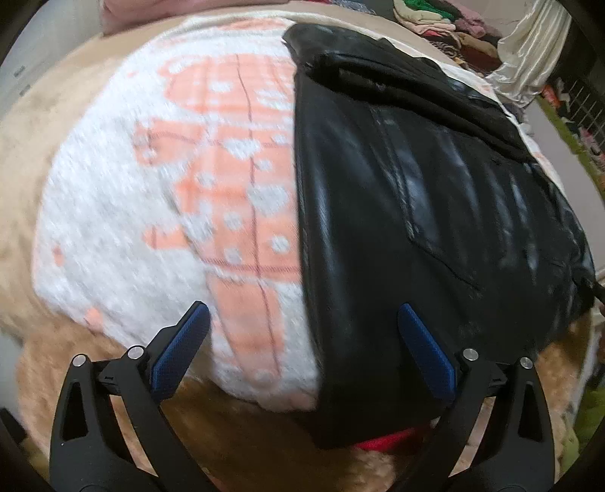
<question>If I'm looking through this camera, how far away is the point at (221, 118) (centimeters)? Format: JSON</question>
<answer>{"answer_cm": 14.1}</answer>
<question>If I'm looking through this camera, how far away is the point at (252, 360) (centimeters)? Format: JSON</question>
<answer>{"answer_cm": 9.7}</answer>
<question>If I'm looking through this camera, how far away is the point at (358, 145) (centimeters)? Format: JSON</question>
<answer>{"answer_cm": 13.6}</answer>
<question>If I'm looking through this camera, how far away is the point at (455, 304) (centimeters)? Format: JSON</question>
<answer>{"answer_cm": 11.0}</answer>
<question>If I'm looking through this camera, how far away is the point at (231, 72) (centimeters)? Format: JSON</question>
<answer>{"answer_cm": 18.9}</answer>
